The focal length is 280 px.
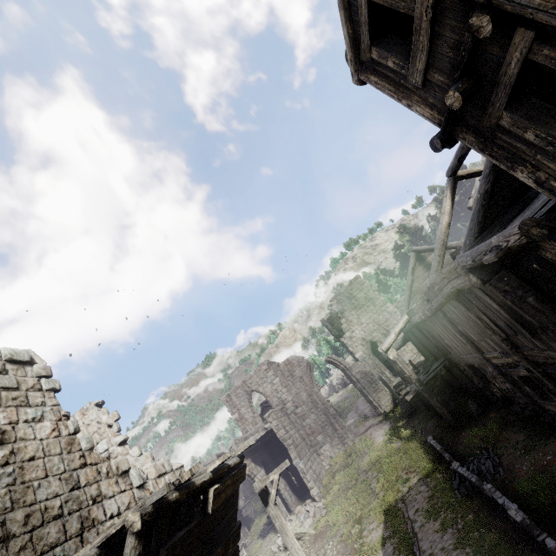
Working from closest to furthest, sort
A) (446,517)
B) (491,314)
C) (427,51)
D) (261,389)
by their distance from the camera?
1. (427,51)
2. (491,314)
3. (446,517)
4. (261,389)

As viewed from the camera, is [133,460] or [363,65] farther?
[133,460]

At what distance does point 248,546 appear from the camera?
83.5ft

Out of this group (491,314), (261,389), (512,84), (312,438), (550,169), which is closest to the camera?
(512,84)

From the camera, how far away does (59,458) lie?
618cm

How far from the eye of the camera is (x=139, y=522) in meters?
4.43

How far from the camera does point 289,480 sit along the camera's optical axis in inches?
953

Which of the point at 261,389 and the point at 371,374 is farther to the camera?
the point at 261,389

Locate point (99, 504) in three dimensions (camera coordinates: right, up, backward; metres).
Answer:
(-4.00, -5.07, -6.23)

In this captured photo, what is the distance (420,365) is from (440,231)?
15119mm

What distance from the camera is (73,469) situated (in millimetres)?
6270

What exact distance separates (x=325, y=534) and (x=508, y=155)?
61.1ft

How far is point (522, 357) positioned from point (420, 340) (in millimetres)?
9601

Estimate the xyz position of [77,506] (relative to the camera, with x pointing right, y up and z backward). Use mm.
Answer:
(-4192, -4774, -5820)

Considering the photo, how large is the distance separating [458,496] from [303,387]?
58.4 ft

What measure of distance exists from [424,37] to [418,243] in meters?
61.5

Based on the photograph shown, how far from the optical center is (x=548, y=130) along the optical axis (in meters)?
3.94

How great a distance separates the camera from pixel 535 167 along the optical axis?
4.43 meters

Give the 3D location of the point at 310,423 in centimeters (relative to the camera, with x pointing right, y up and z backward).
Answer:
(296, -1322, -2525)

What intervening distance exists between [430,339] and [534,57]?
13821 millimetres

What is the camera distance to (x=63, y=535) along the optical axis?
5.26 m

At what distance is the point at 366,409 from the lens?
30.2 metres

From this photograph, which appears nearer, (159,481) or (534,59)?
(534,59)
